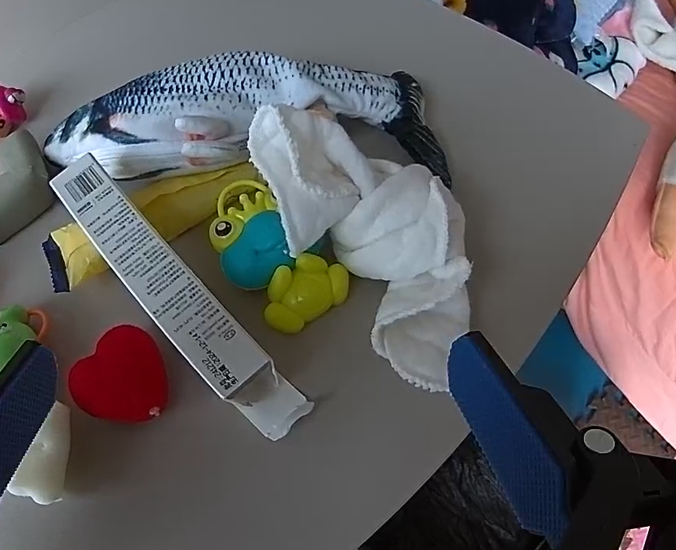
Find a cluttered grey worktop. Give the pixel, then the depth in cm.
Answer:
(174, 500), 18.9 cm

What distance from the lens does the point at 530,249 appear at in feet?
0.845

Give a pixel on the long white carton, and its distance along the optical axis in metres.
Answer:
[166,287], 0.200 metres

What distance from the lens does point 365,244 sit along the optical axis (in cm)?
22.0

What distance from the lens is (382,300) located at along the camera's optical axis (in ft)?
0.729

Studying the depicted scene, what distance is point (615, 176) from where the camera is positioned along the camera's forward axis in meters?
0.286

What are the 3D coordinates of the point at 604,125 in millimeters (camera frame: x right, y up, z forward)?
(208, 102, 309)

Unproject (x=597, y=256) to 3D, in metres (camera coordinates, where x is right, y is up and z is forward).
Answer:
(0.461, 0.017, 0.752)

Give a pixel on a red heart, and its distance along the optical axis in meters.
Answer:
[118,373], 0.195 meters

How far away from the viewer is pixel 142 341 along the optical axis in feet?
0.674

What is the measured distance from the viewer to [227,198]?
0.242 metres

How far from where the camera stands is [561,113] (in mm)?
313

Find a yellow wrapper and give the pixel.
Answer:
[87,257]

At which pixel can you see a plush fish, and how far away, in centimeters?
(221, 108), 24.2 centimeters

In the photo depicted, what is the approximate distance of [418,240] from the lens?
205 mm

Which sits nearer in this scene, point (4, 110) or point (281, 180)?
point (281, 180)

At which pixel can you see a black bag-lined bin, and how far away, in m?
(451, 546), 0.776 m

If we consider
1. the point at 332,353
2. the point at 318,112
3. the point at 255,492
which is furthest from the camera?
the point at 318,112

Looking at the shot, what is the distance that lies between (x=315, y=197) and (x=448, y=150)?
132 mm

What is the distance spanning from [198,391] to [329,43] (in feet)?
0.915

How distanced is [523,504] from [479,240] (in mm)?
199

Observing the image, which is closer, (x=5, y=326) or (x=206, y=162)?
(x=5, y=326)

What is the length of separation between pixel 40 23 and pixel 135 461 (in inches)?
16.64
